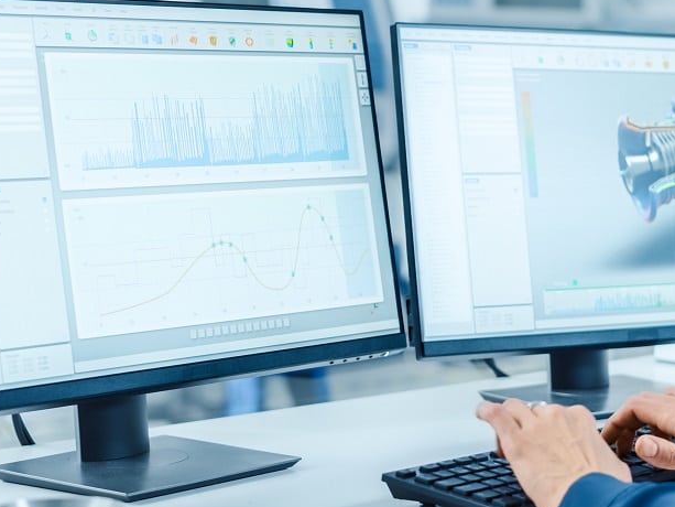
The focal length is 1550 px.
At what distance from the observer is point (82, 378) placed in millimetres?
1191

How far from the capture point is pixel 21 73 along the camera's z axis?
118 centimetres

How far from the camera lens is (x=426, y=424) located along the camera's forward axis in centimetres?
151

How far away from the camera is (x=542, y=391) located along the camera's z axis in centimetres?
163

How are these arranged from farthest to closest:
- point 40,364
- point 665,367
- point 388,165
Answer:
1. point 388,165
2. point 665,367
3. point 40,364

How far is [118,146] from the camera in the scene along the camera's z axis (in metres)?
1.22

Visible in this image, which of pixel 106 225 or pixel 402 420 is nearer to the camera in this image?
pixel 106 225

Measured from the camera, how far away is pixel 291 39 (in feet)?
4.34

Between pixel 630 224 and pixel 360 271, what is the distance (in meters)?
0.36

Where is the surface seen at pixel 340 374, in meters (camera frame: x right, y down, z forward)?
(0.01, 0.31, 4.05)

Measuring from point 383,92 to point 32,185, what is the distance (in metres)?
2.83

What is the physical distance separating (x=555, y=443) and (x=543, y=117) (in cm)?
48

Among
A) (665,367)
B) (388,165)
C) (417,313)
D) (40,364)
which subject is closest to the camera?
(40,364)

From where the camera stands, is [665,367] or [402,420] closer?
[402,420]

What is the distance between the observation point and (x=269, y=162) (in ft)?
4.25

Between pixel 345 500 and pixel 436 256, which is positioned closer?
pixel 345 500

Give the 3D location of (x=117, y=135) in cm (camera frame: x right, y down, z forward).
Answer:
(-17, -9, 122)

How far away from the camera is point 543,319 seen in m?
1.52

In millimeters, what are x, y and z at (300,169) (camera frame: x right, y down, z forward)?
(-31, -71, 1315)

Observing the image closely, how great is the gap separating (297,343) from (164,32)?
27 centimetres

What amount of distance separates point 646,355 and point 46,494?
40.5 inches

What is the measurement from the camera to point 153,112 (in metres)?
1.24

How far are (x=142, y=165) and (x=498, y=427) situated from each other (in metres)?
0.34
